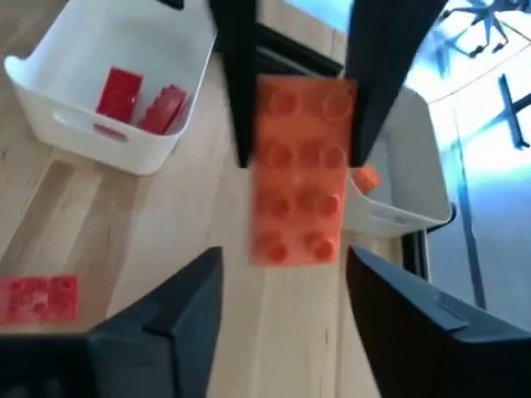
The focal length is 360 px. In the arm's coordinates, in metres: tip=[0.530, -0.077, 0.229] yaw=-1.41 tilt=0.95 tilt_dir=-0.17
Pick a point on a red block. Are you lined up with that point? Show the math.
Red block: pixel (16, 300)
Spot straight below the gripper: (150, 349)
Gap right in the image ~ -0.101 m
Gap up in the image ~ 0.025 m
Image right, in the arm's axes = (cos(yaw), sin(yaw)) = (cos(-1.41), sin(-1.41)) = (0.160, -0.987)
Image up, in the arm's axes = (-sin(yaw), cos(yaw)) = (0.987, 0.160)
Move = gap right * image right + gap up * image up = -0.101 * (0.160, -0.987) + 0.025 * (0.987, 0.160) = (0.009, 0.104) m
Goal = tip + move = (0.530, -0.077) + (0.009, 0.104) = (0.539, 0.027) m
Distance to move = sqrt(0.009**2 + 0.104**2) = 0.104 m
Lined up (within 0.02 m)? 0.104 >= 0.02, so no
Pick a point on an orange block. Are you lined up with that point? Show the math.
Orange block: pixel (305, 104)
Spot straight below the gripper: (150, 349)
Gap right in the image ~ -0.002 m
Gap up in the image ~ 0.045 m
Image right, in the arm's axes = (cos(yaw), sin(yaw)) = (cos(-1.41), sin(-1.41)) = (0.160, -0.987)
Image up, in the arm's axes = (-sin(yaw), cos(yaw)) = (0.987, 0.160)
Move = gap right * image right + gap up * image up = -0.002 * (0.160, -0.987) + 0.045 * (0.987, 0.160) = (0.044, 0.009) m
Goal = tip + move = (0.530, -0.077) + (0.044, 0.009) = (0.574, -0.068) m
Distance to move = sqrt(0.044**2 + 0.009**2) = 0.045 m
Lined up (within 0.02 m)? 0.045 >= 0.02, so no
